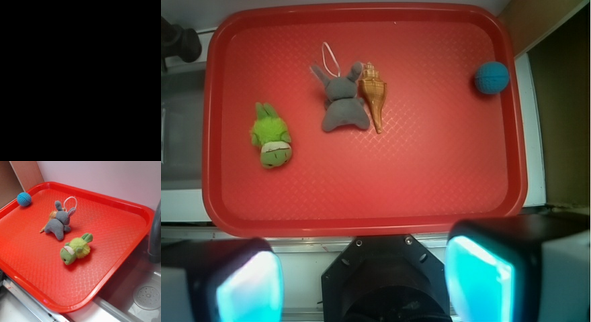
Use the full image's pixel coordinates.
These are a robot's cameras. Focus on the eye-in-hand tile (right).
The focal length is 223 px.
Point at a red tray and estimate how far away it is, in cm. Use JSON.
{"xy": [362, 195], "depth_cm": 28.1}
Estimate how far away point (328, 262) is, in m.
0.276
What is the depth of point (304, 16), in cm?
29.1
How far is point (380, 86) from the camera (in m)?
0.265
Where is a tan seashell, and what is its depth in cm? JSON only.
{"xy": [374, 98], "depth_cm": 26.9}
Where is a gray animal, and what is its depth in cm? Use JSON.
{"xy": [341, 101], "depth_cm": 25.5}
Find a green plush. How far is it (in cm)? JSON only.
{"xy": [271, 138], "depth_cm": 25.4}
